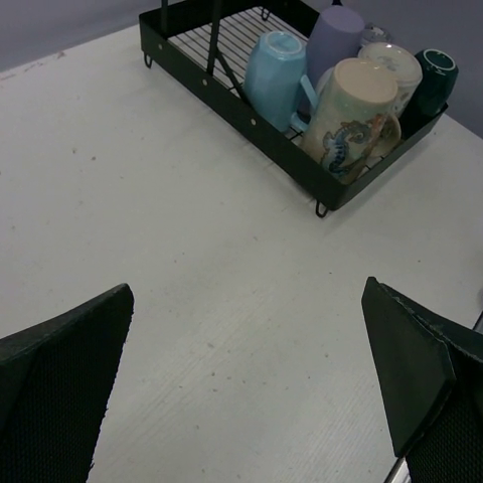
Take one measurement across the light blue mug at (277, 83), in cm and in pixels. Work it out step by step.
Actual size ≈ 12.2 cm
Endpoints: (266, 34), (288, 128)
Size in the image = √((288 − 266)² + (128 − 34)²) = 97 px
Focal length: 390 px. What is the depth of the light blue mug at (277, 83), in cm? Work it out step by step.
Depth = focal length × actual size / size in the image = 390 × 12.2 / 97 = 49.1 cm
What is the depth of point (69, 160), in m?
0.490
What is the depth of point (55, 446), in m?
0.093
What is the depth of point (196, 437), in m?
0.359
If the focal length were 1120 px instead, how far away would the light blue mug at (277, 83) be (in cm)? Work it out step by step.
Depth = focal length × actual size / size in the image = 1120 × 12.2 / 97 = 140.9 cm
